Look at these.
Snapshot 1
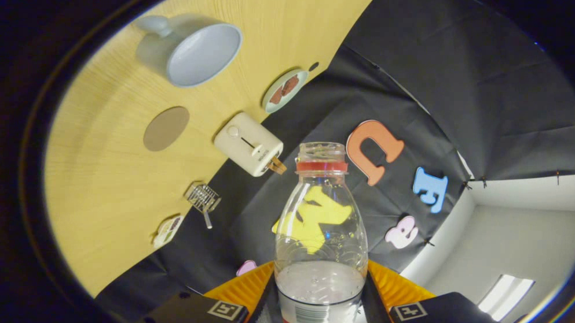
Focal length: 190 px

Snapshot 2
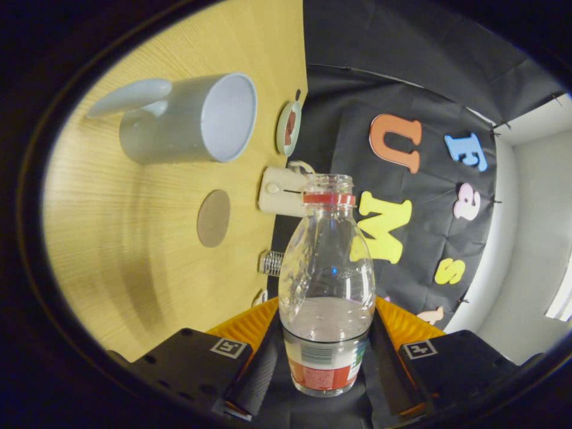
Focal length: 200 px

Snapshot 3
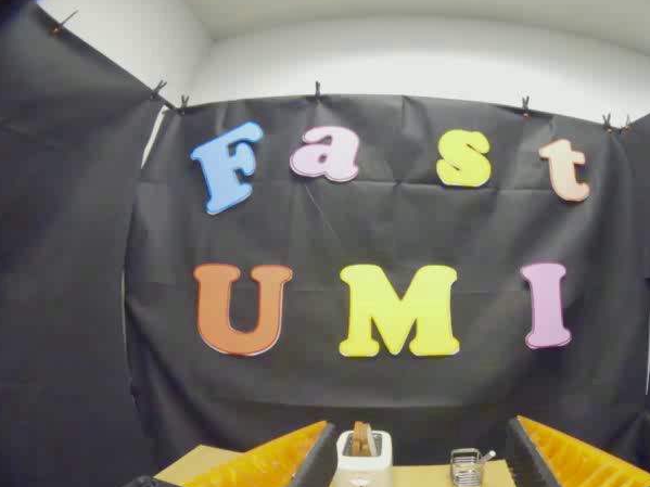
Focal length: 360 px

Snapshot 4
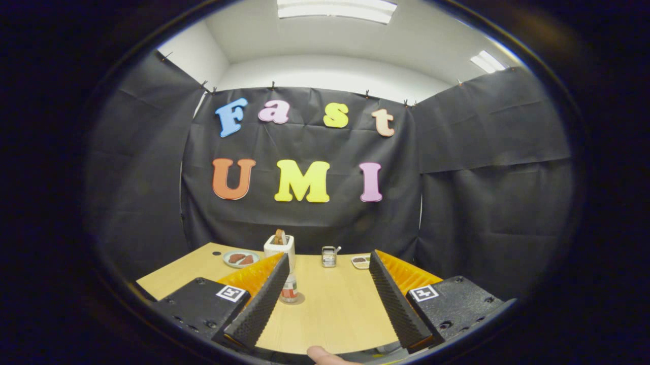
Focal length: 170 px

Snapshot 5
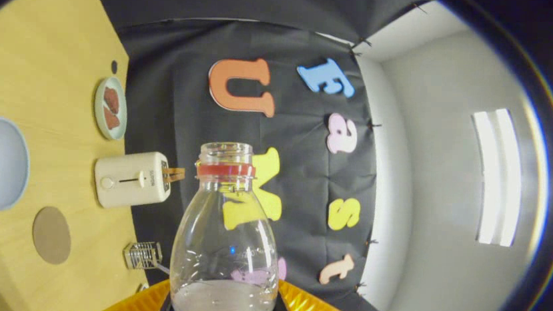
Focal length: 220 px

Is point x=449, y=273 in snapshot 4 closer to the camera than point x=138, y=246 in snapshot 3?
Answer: yes
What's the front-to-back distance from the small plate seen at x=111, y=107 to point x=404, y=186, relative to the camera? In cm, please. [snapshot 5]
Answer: 119.0 centimetres
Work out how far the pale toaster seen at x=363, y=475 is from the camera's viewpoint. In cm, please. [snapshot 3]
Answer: 52.7 centimetres
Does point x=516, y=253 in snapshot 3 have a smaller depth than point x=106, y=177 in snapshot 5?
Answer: no
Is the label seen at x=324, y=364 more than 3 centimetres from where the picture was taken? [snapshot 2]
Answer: yes
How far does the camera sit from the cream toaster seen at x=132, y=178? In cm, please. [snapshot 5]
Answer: 36.9 centimetres
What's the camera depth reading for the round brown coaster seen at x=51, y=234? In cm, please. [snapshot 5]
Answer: 15.9 centimetres
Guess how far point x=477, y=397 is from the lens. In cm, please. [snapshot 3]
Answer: 84.7 centimetres
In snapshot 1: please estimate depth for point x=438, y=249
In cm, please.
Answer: 108.8 centimetres
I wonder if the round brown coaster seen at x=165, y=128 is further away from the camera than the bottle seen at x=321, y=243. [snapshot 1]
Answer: yes
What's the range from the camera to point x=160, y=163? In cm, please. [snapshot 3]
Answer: 124.5 centimetres
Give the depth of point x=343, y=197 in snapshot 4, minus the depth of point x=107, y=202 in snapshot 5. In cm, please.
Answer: 70.8 centimetres
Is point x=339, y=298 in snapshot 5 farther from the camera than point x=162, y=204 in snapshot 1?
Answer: yes
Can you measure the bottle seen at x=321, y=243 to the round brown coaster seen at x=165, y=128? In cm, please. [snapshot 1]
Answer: 30.8 centimetres
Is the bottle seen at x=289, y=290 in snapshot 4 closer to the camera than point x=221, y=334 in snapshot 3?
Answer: yes
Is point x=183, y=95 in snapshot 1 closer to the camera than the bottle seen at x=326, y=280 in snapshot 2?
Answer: no
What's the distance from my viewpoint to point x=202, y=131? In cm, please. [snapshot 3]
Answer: 129.3 centimetres
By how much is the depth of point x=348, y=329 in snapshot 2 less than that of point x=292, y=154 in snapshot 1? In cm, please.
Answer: 74.0 centimetres
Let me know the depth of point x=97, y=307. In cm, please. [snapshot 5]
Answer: 18.9 centimetres
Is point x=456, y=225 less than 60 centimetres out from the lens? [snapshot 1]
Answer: no
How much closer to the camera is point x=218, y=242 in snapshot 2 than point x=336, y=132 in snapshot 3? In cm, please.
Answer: 87.6 centimetres
